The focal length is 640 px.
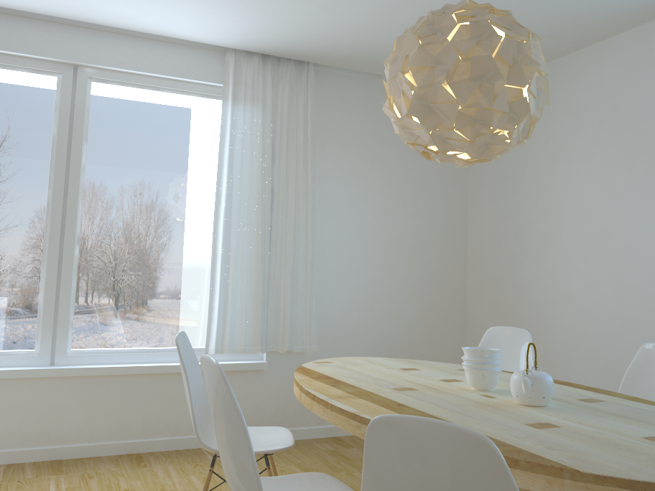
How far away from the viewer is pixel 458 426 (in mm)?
1130

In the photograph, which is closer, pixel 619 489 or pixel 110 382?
pixel 619 489

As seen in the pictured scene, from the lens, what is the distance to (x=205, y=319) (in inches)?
174

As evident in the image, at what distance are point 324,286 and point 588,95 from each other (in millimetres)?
2227

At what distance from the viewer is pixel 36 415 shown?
12.7 ft

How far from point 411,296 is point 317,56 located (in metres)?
1.96

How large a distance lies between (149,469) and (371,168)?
258 centimetres

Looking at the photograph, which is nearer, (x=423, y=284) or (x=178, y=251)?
(x=178, y=251)

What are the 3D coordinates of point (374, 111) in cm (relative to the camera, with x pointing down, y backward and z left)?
(-105, -491, -37)

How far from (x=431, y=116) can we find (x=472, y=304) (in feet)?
10.2

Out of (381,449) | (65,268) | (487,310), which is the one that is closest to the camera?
(381,449)

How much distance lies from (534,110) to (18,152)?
3165mm

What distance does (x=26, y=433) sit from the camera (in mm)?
3863

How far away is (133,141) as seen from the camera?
4241 mm

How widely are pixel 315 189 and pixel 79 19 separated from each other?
6.36 ft

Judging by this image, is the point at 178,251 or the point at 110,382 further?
the point at 178,251

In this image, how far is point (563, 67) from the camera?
4.30 metres

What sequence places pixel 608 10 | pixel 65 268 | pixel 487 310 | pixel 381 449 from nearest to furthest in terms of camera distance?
pixel 381 449 < pixel 608 10 < pixel 65 268 < pixel 487 310

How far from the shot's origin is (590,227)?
4.06 meters

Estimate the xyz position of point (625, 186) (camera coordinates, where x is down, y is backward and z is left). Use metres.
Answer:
(-0.36, -3.82, -1.80)

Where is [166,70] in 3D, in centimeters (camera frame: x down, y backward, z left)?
(-119, -425, 109)

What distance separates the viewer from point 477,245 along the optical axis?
16.8 ft

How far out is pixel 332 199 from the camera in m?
4.73
